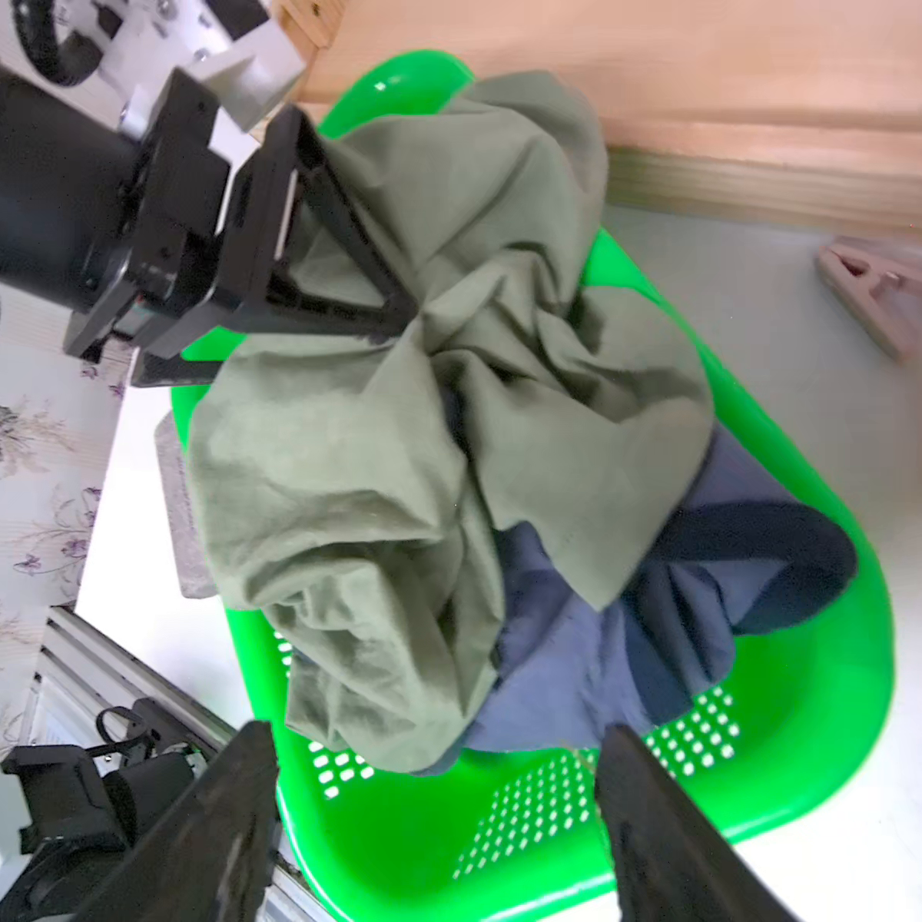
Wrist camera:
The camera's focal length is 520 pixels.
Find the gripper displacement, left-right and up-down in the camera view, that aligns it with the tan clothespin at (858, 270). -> Right: 20cm; up: 5cm.
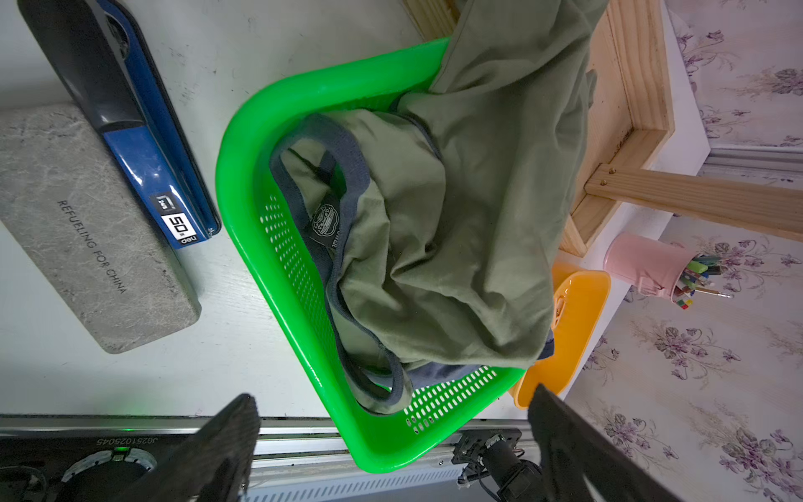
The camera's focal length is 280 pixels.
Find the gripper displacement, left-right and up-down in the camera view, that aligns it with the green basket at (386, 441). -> Left: 1cm; down: 24cm.
